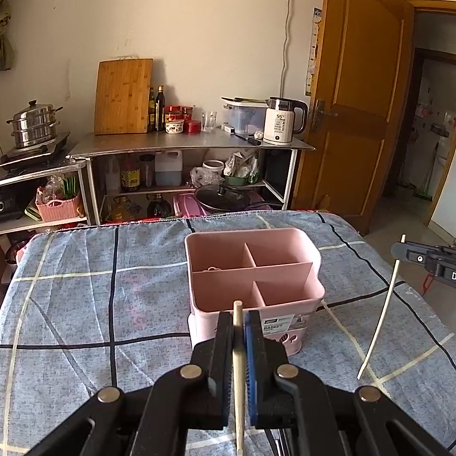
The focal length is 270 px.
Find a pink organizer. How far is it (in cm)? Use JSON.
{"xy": [268, 269], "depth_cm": 30.1}
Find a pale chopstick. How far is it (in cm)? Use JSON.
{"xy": [359, 373], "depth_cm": 30.9}
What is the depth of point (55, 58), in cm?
92.8
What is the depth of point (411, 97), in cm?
229.6
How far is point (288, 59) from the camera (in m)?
1.38
